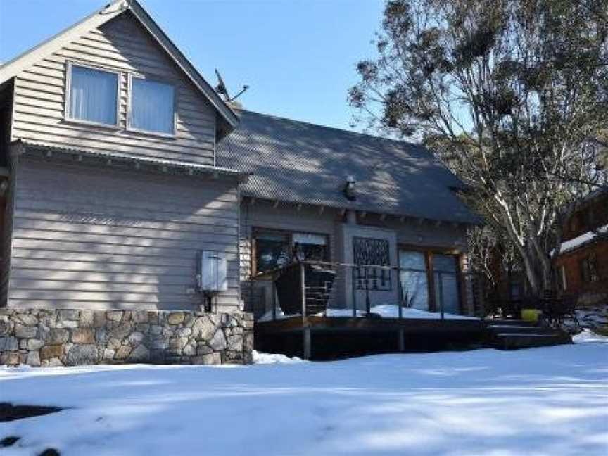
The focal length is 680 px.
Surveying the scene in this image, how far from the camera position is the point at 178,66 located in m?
13.4

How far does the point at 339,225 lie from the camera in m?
16.2

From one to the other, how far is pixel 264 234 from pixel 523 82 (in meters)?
9.23

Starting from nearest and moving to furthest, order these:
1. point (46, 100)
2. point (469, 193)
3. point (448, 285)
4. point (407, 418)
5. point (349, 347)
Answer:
point (407, 418) → point (46, 100) → point (349, 347) → point (448, 285) → point (469, 193)

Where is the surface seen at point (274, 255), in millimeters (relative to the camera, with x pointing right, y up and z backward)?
(-656, -609, -15375)

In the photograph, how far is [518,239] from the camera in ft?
68.1

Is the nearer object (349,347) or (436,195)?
(349,347)

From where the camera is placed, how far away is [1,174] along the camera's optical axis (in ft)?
38.5

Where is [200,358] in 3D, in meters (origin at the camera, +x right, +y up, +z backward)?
(-1.76, -2.21, -11.59)

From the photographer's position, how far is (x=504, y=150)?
62.2 feet

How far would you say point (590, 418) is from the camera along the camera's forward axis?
501cm

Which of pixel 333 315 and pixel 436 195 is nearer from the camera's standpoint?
pixel 333 315

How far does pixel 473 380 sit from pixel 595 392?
2.06 meters

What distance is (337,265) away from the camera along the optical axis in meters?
13.6

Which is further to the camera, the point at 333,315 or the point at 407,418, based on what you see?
the point at 333,315

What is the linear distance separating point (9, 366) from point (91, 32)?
20.7ft

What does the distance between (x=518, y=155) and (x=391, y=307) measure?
5.85 m

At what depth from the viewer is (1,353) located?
1008 cm

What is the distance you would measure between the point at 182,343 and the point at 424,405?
6.96 meters

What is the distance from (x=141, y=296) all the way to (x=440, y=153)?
49.4ft

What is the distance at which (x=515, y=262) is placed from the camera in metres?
29.6

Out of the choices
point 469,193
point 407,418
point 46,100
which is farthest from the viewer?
point 469,193

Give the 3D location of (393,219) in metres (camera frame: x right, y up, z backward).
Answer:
(2.24, 0.20, -17.11)
